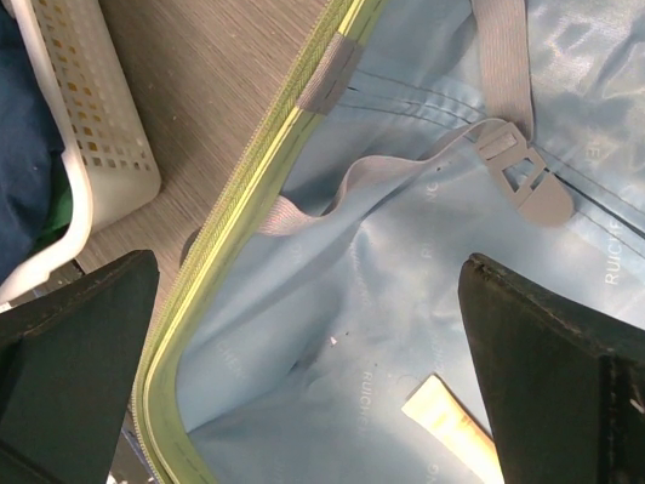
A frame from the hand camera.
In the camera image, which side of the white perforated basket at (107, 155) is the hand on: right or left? Right
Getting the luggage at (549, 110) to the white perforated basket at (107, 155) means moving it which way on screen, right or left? Left
